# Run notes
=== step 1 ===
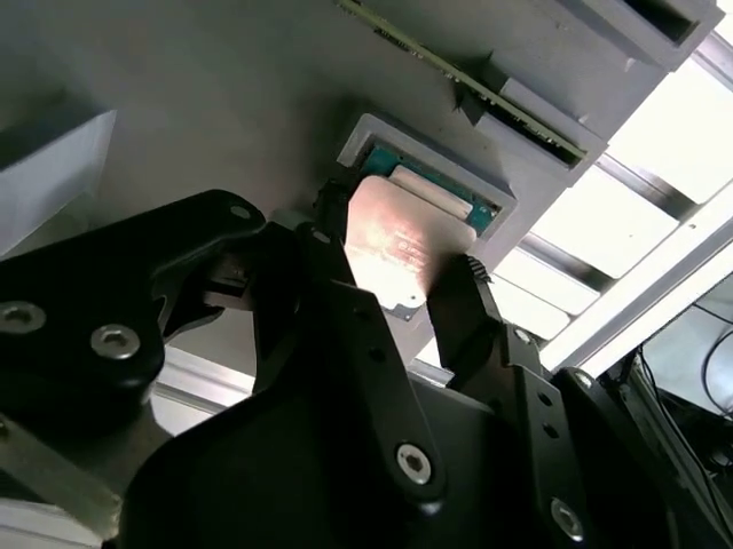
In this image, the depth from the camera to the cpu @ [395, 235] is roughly 145 millimeters.
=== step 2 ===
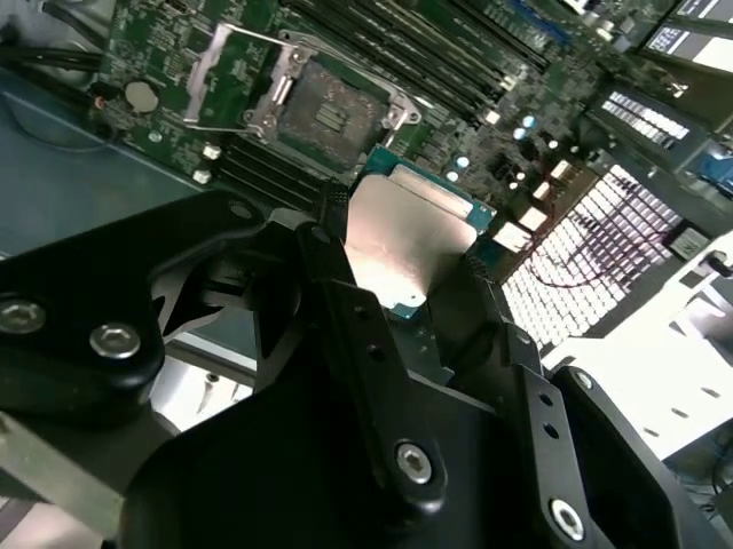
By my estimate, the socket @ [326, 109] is 300 millimeters from the camera.
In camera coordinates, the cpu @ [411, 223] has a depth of 143 millimeters.
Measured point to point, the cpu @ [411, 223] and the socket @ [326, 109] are 187 millimeters apart.
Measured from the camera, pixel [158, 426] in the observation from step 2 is 66 millimeters away.
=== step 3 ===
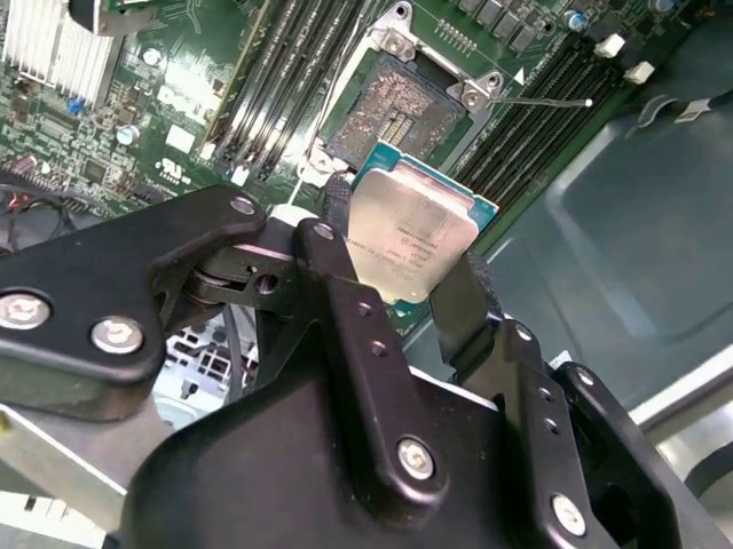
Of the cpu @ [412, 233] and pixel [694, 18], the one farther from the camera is pixel [694, 18].
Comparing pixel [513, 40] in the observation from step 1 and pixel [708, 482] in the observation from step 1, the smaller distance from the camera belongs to pixel [513, 40] in the observation from step 1.
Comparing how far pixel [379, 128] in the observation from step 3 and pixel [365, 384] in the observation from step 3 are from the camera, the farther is pixel [379, 128] in the observation from step 3.
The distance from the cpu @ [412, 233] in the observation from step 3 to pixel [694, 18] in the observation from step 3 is 184 millimeters.
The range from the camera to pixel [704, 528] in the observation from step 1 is 80 millimeters.
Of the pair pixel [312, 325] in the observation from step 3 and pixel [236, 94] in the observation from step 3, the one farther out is pixel [236, 94] in the observation from step 3.
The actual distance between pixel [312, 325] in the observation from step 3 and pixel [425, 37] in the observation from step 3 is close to 180 millimeters.
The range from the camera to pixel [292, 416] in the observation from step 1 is 70 millimeters.
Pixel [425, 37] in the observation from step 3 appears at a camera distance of 215 millimeters.
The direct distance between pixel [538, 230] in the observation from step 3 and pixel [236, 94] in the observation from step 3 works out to 172 millimeters.
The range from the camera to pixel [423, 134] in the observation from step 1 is 144 millimeters.
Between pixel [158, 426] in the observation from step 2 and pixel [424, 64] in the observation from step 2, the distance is 274 millimeters.
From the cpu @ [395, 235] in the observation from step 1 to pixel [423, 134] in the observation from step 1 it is 33 millimeters.
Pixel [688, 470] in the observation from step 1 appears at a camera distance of 937 millimeters.
